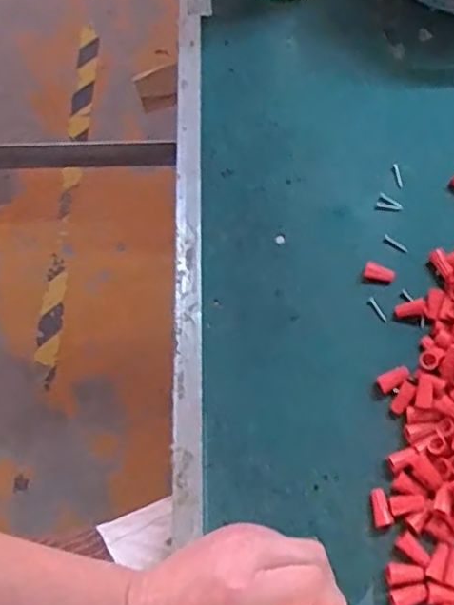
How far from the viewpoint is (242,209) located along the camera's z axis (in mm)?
509

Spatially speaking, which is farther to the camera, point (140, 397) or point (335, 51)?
point (140, 397)

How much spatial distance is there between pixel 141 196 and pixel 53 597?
1071mm

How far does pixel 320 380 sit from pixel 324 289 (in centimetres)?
6.9

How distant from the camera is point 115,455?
1.180 m

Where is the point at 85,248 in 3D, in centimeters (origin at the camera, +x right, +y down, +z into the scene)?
(-29.9, -11.8, 137.6)

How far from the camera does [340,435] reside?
445 millimetres

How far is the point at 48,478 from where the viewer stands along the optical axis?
3.862 ft

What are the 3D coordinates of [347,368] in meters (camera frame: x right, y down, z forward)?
(0.089, 0.048, 0.460)

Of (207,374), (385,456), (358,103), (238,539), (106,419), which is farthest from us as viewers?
(106,419)

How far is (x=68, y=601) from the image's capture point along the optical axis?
37.1 cm

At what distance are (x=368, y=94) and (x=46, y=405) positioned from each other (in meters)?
0.902

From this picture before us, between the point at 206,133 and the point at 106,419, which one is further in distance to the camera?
the point at 106,419

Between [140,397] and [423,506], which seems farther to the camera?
[140,397]

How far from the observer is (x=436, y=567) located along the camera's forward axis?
0.398 metres

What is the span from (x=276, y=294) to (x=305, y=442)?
4.44 inches

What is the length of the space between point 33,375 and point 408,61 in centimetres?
97.6

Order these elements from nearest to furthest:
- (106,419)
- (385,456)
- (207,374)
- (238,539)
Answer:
(238,539)
(385,456)
(207,374)
(106,419)

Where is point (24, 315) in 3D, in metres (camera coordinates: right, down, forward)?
(-0.404, 0.022, 1.326)

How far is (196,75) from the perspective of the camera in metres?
0.570

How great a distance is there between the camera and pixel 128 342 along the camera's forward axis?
49.89 inches

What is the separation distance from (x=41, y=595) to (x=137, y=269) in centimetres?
100.2

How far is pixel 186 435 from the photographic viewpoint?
0.460 m
